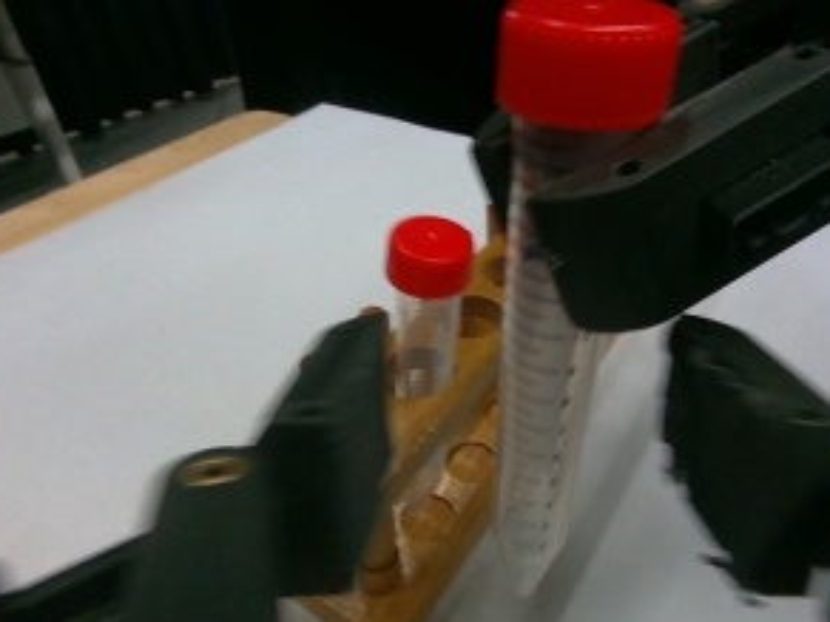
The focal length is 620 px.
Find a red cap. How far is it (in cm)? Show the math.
Position in the image: (589, 49)
Edge pixels: (498, 65), (675, 65)
Span in pixels = 675 - 498 = 177 px
Physical span ≈ 2.1 cm
Depth = focal length * physical span / span in pixels = 620 * 2.1 / 177 = 7.4 cm
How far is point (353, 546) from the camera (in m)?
0.08
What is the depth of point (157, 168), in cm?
51.9
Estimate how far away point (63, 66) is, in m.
1.89
